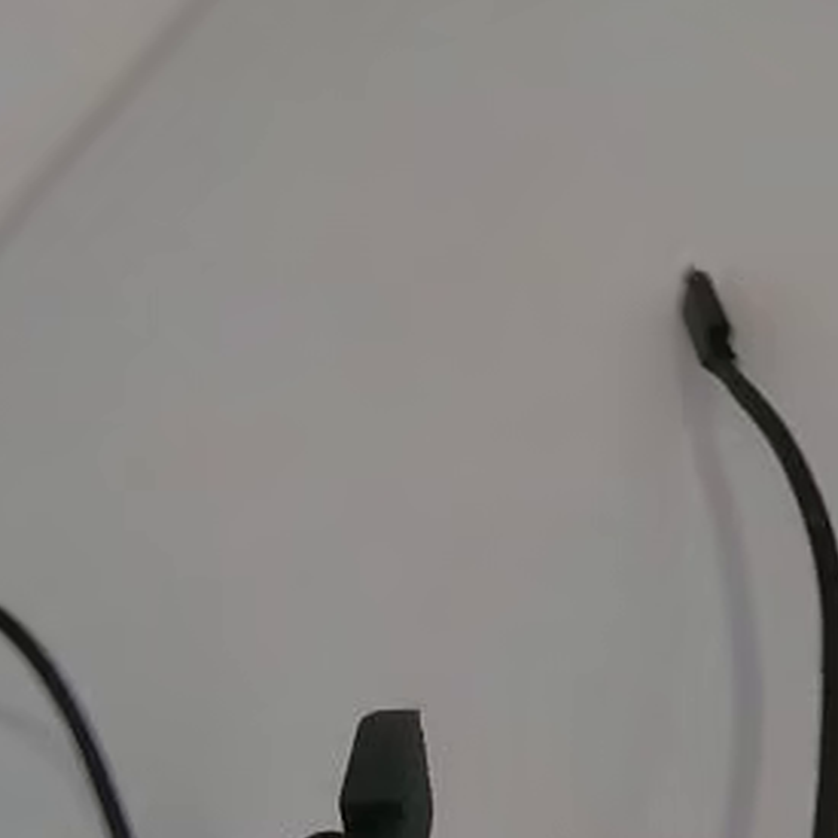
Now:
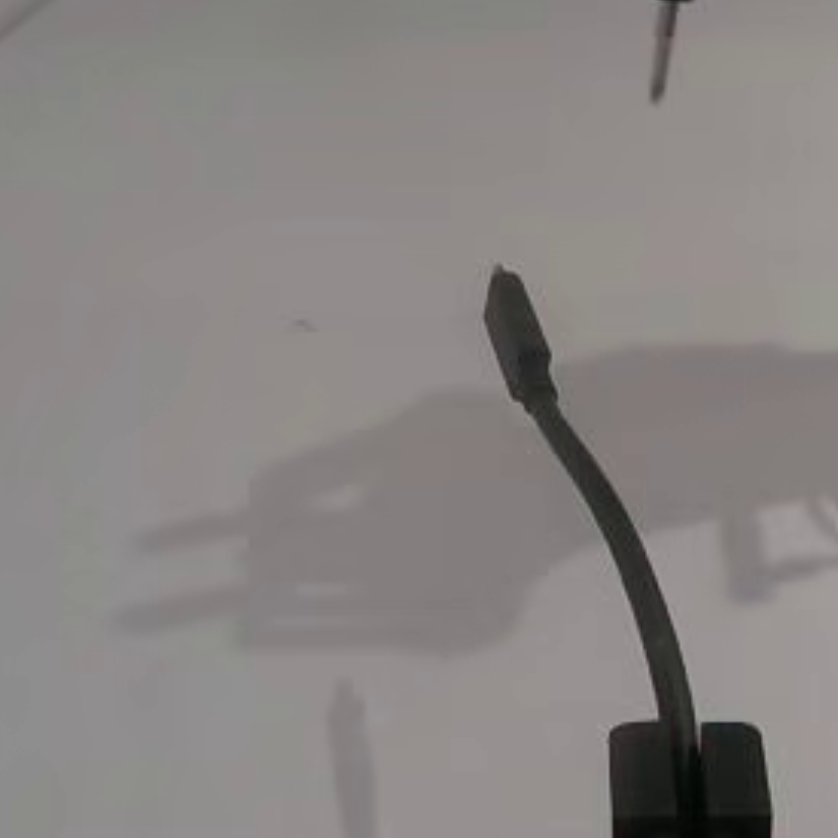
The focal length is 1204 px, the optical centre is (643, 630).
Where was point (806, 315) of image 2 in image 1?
out of view
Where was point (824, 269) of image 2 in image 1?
out of view
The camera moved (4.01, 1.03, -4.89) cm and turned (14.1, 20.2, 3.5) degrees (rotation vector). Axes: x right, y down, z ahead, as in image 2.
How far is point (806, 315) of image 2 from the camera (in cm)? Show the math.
Same point in image 1: out of view, so can't triangulate
Depth: about 36.9 cm
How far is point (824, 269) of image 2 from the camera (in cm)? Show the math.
Same point in image 1: out of view, so can't triangulate
Depth: about 38.1 cm
